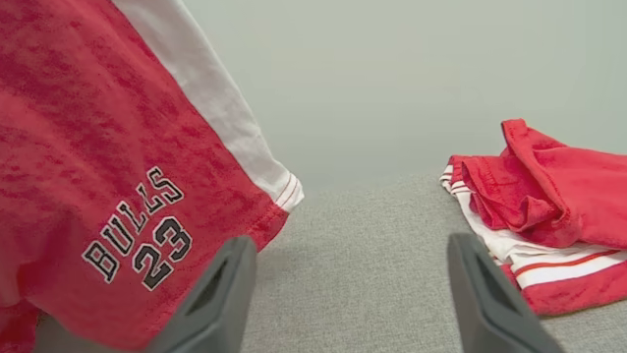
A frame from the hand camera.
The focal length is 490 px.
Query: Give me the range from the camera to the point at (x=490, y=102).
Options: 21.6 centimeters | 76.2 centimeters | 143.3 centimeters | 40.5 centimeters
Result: 76.2 centimeters
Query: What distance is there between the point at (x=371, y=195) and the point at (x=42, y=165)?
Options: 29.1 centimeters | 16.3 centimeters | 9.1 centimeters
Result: 29.1 centimeters
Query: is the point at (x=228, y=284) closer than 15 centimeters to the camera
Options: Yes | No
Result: Yes
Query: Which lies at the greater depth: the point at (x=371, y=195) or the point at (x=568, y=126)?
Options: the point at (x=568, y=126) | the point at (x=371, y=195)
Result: the point at (x=568, y=126)
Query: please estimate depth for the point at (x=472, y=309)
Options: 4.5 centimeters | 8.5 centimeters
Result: 8.5 centimeters
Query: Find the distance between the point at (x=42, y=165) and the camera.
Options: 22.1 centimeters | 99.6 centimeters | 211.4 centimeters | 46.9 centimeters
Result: 22.1 centimeters
